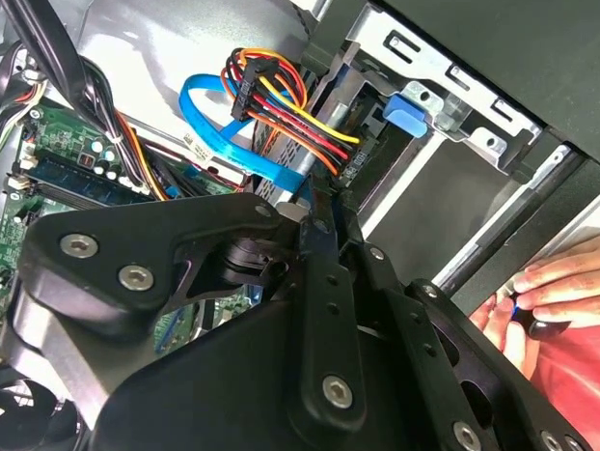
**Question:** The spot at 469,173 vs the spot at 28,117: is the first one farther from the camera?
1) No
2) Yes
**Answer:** 1) No

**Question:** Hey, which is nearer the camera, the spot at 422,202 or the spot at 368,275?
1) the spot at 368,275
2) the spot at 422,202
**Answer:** 1) the spot at 368,275

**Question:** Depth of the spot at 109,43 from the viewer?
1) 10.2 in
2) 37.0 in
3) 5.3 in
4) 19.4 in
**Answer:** 1) 10.2 in

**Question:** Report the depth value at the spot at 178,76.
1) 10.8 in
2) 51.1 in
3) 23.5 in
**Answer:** 1) 10.8 in

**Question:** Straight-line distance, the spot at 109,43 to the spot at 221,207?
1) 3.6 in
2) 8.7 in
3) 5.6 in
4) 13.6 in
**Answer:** 2) 8.7 in

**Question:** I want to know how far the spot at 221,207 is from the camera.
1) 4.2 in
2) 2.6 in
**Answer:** 1) 4.2 in

